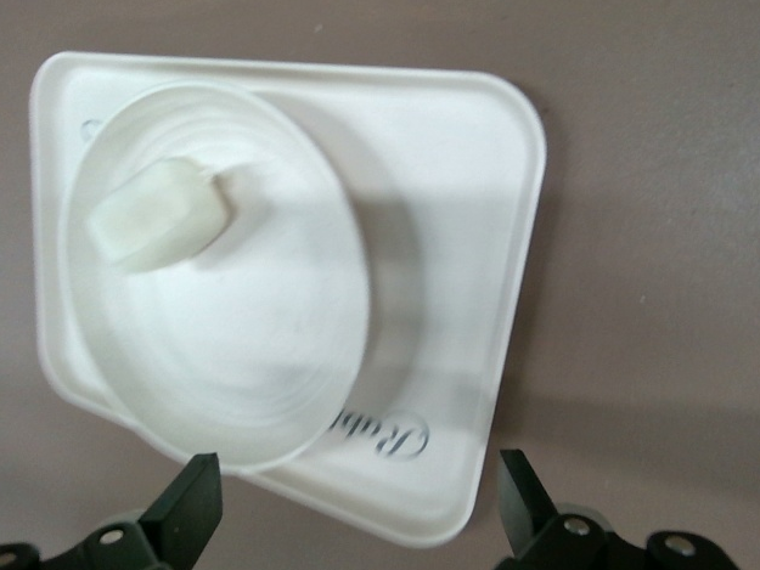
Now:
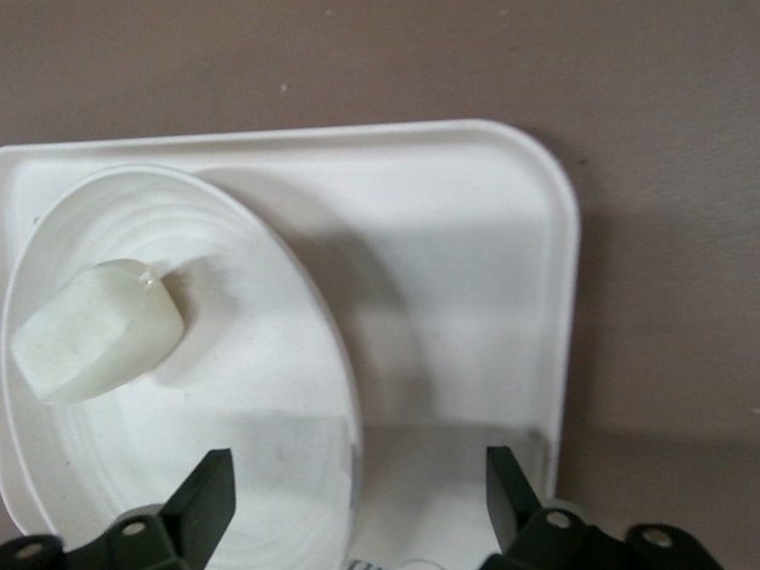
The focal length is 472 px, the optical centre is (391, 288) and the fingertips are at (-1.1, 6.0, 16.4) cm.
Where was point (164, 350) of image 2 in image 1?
[212, 236]
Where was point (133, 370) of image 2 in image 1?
[186, 248]
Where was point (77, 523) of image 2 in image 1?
[117, 381]
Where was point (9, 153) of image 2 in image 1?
[67, 59]
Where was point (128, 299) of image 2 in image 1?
[192, 188]
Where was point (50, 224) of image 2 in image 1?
[115, 124]
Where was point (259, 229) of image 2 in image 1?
[305, 145]
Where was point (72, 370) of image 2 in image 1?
[141, 241]
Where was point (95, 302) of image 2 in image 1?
[166, 187]
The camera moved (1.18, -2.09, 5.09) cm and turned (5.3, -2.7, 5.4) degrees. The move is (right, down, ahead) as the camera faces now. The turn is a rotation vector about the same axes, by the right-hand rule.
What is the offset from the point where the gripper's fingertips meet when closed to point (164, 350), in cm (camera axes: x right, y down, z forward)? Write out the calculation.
In image 1: (212, 236)
Lens distortion: small
With the camera's turn undone = (212, 236) rotated by (-5.3, 2.7, -5.4) degrees = (236, 296)
Shift in x = 236 - 164 = 72 px
Pixels from centre = 236 - 391 = -155 px
Depth = (focal length * move right - pixels from centre * move ahead) / shift = (472 * 1.18 - (-155) * 5.09) / 72 = (556.96 - (-788.95)) / 72 = 1345.91 / 72 = 18.7 cm
Right of the camera = (x - centre x) * depth / focal length = (164 - 391) * 18.7 / 472 = -9.0 cm
Down from the camera = (y - centre y) * depth / focal length = (350 - 288) * 18.7 / 472 = 2.5 cm
Offset = (right, down, depth) - fingertips = (-9.0, 2.5, 18.7) - (-1.1, 6.0, 16.4) = (-7.9, -3.5, 2.3) cm
Would closing now pinch that exact spot? no
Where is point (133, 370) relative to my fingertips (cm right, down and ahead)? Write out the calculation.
In image 1: (186, 248)
Lens distortion: small
With the camera's turn undone = (186, 248) rotated by (-5.3, 2.7, -5.4) degrees = (211, 310)
Shift in x = 211 - 133 = 78 px
Pixels from centre = 211 - 391 = -180 px
Depth = (focal length * move right - pixels from centre * move ahead) / shift = (472 * 1.18 - (-180) * 5.09) / 78 = (556.96 - (-916.2)) / 78 = 1473.16 / 78 = 18.9 cm
Right of the camera = (x - centre x) * depth / focal length = (133 - 391) * 18.9 / 472 = -10.3 cm
Down from the camera = (y - centre y) * depth / focal length = (370 - 288) * 18.9 / 472 = 3.3 cm
Offset = (right, down, depth) - fingertips = (-10.3, 3.3, 18.9) - (-1.1, 6.0, 16.4) = (-9.2, -2.7, 2.5) cm
Would closing now pinch that exact spot? no
